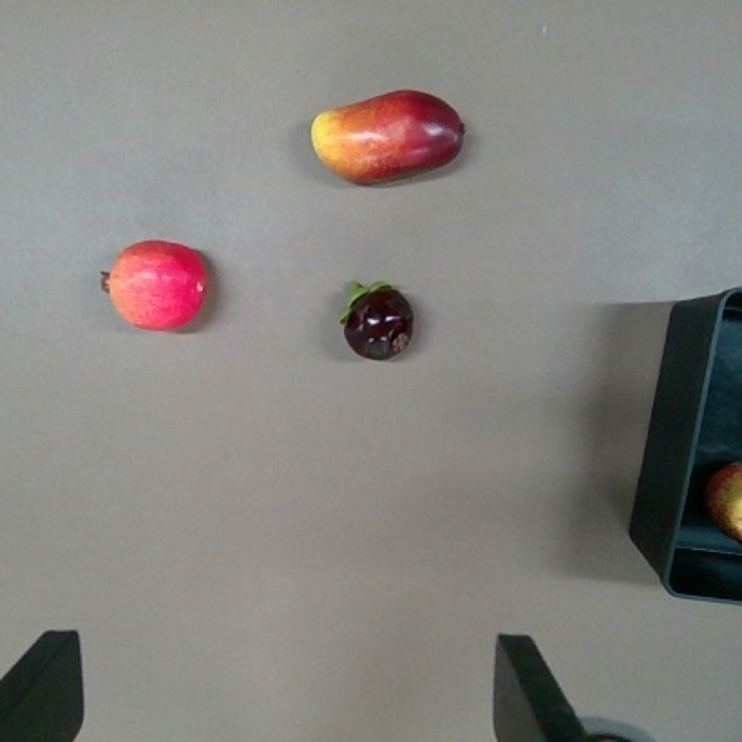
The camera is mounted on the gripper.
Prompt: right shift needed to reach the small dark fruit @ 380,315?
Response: Yes.

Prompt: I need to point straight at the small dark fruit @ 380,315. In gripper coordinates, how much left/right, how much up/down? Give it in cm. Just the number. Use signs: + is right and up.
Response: [5.0, 9.9]

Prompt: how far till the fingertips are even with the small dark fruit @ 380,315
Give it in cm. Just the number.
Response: 41.9

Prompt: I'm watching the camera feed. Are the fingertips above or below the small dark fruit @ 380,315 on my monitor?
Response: Below.

